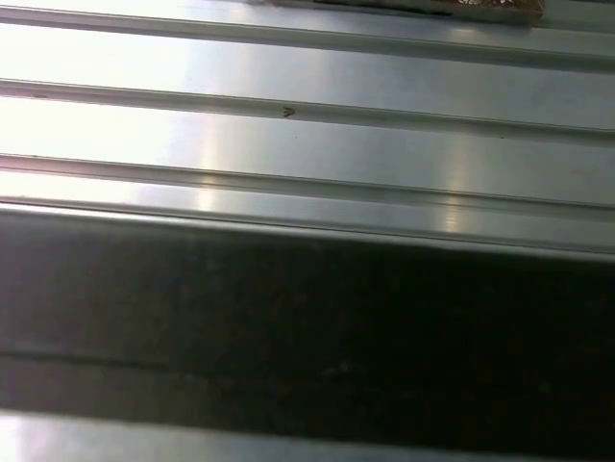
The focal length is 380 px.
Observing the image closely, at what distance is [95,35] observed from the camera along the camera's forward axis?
0.203 m

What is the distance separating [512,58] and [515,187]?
6.9cm

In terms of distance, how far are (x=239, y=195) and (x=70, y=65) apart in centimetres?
11.6

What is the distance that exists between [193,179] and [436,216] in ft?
0.408

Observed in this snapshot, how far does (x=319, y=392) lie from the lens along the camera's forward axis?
137 millimetres

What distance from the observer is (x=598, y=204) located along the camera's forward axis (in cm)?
19.0

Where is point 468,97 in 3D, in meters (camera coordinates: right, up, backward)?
(0.085, 0.072, -0.198)

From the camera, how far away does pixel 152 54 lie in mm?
201

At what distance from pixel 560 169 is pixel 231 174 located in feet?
0.556

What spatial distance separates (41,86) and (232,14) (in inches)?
4.25

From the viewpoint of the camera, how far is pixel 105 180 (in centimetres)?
19.4

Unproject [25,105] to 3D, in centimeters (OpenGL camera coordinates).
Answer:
(-14.8, 6.9, -19.9)

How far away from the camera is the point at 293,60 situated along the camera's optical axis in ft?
0.659

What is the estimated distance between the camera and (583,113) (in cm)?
19.6

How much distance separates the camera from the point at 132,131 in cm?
19.8

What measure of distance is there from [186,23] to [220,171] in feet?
0.274

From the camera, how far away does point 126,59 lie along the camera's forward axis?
20.1 cm

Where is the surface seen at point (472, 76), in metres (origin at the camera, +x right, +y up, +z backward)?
(0.088, 0.083, -0.199)
